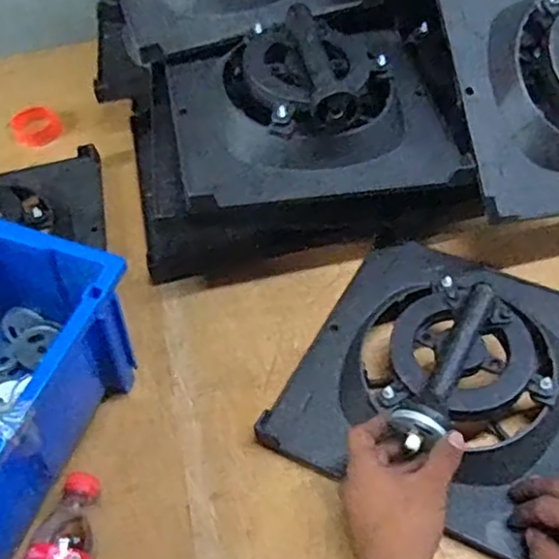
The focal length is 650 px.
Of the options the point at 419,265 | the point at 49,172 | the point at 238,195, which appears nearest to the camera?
the point at 238,195

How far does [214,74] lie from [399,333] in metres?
0.349

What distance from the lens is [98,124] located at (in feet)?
3.144

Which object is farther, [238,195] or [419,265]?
[419,265]

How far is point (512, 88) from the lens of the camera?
671 mm

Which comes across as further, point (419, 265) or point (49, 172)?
point (49, 172)

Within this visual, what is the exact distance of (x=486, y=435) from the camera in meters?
0.627

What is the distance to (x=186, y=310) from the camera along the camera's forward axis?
2.488 ft

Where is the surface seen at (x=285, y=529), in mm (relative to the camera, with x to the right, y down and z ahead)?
(7, 229, 591)

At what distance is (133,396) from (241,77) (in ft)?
1.179

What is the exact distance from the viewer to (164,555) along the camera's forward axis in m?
0.583

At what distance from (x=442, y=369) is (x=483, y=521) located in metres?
0.138

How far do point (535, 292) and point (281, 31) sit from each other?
0.397 m

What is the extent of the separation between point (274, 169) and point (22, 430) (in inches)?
13.40

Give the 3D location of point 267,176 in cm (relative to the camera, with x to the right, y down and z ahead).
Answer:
(-1.0, -10.5, 66.7)

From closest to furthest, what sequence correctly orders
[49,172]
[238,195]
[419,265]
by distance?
[238,195]
[419,265]
[49,172]

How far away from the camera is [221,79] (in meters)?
0.713

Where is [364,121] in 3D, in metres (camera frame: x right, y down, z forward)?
(0.093, -0.169, 0.693)

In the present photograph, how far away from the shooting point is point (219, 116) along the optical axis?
0.690 meters

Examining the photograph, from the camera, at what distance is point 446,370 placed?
0.566 meters

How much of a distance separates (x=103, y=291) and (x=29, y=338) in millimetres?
161

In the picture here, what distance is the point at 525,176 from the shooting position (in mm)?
672
